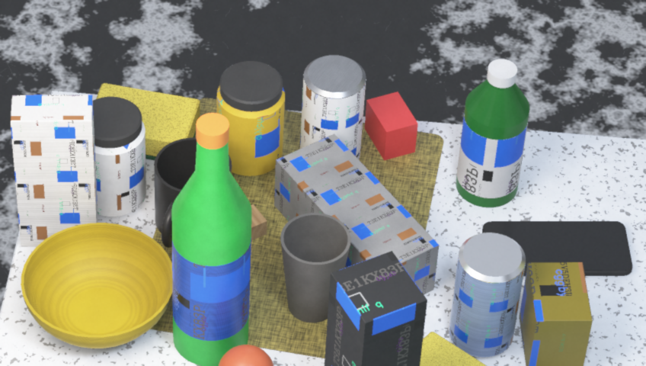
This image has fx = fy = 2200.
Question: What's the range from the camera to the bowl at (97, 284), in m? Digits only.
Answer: 2.26

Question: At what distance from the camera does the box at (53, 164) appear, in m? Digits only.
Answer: 2.21

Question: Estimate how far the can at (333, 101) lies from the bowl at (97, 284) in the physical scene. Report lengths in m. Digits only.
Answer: 0.31

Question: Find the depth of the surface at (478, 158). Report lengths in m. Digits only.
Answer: 2.32

